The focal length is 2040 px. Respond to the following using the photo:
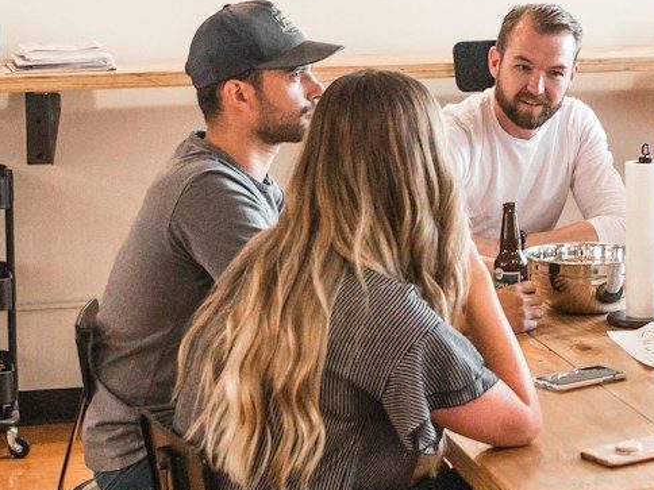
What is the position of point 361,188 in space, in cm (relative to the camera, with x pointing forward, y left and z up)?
(237, -4, 7)

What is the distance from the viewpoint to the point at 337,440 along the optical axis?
2.37 m

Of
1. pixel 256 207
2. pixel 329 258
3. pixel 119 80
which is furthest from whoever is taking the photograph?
pixel 119 80

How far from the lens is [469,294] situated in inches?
97.1

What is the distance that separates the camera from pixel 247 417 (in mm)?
2326

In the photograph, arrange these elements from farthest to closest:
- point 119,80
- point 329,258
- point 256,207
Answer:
1. point 119,80
2. point 256,207
3. point 329,258

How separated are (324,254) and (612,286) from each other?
3.18ft

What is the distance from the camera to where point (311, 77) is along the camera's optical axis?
3.03 m

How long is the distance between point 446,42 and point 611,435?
304 centimetres

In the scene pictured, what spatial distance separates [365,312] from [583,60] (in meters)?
2.91

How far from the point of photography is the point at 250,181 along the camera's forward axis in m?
2.83

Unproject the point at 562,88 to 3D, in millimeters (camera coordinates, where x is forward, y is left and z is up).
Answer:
(4004, -466, 310)

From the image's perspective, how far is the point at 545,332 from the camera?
307cm

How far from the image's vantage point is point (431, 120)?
242 cm

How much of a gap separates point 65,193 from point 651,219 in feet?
8.33

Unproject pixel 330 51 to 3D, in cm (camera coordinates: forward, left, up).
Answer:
(314, -1, 30)

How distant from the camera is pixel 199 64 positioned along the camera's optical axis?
303 centimetres

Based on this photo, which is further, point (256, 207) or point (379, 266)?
point (256, 207)

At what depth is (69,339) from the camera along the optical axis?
5.32 meters

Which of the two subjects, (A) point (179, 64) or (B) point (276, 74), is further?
(A) point (179, 64)

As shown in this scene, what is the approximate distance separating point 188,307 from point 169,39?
8.14ft

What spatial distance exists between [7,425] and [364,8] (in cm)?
138

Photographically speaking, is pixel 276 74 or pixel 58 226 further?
pixel 58 226
